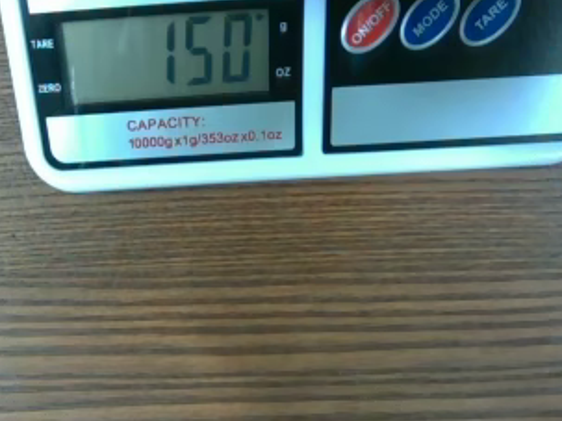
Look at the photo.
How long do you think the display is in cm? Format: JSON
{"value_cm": 5}

